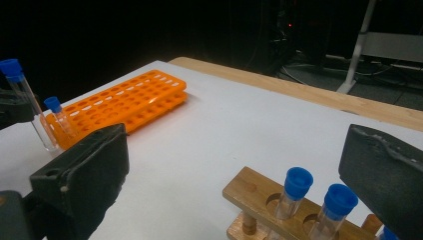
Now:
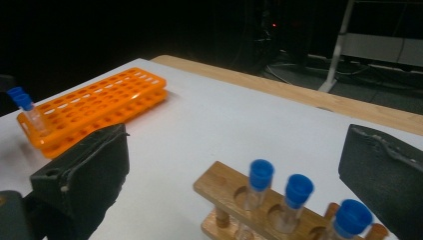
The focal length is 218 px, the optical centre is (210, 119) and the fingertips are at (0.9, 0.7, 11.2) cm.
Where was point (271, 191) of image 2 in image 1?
[306, 200]
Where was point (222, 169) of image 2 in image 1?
[252, 175]
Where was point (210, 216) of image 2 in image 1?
[235, 222]
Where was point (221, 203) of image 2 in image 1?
[254, 211]
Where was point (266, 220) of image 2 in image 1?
[302, 230]
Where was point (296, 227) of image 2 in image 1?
[334, 239]
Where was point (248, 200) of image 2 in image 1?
[281, 208]
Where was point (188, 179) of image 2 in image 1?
[210, 183]
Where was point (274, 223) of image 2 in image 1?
[310, 233]
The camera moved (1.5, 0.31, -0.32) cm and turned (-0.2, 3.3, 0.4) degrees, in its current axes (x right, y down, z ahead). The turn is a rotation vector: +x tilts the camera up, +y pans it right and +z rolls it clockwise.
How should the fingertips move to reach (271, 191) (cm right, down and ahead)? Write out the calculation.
Same point in image 1: (306, 200)
Lens distortion: small
Corrected for the turn = (306, 200) rotated by (0.2, -3.3, -0.4) degrees = (292, 197)
Shift in x = 292 − 271 = 21 px
Pixels from centre = 292 − 210 = 82 px
Depth = (focal length × move right − pixels from centre × move ahead) ÷ shift = (218 × 1.5 − 82 × (-0.32)) ÷ 21 = (327 − (-26.24)) ÷ 21 = 353.24 ÷ 21 = 16.8 cm
Right of the camera = (x − centre x) × depth ÷ focal length = (271 − 210) × 16.8 ÷ 218 = 4.7 cm
Down from the camera = (y − centre y) × depth ÷ focal length = (191 − 119) × 16.8 ÷ 218 = 5.5 cm
Offset = (right, down, depth) − fingertips = (4.7, 5.5, 16.8) − (0.9, 0.7, 11.2) = (3.8, 4.8, 5.6) cm
Between the fingers? no
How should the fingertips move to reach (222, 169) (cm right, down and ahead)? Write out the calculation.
Same point in image 1: (252, 175)
Lens distortion: small
Corrected for the turn = (252, 175) rotated by (0.2, -3.3, -0.4) degrees = (239, 173)
Shift in x = 239 − 222 = 17 px
Pixels from centre = 239 − 210 = 29 px
Depth = (focal length × move right − pixels from centre × move ahead) ÷ shift = (218 × 1.5 − 29 × (-0.32)) ÷ 17 = (327 − (-9.28)) ÷ 17 = 336.28 ÷ 17 = 19.8 cm
Right of the camera = (x − centre x) × depth ÷ focal length = (222 − 210) × 19.8 ÷ 218 = 1.1 cm
Down from the camera = (y − centre y) × depth ÷ focal length = (169 − 119) × 19.8 ÷ 218 = 4.5 cm
Offset = (right, down, depth) − fingertips = (1.1, 4.5, 19.8) − (0.9, 0.7, 11.2) = (0.2, 3.8, 8.6) cm
Between the fingers? no
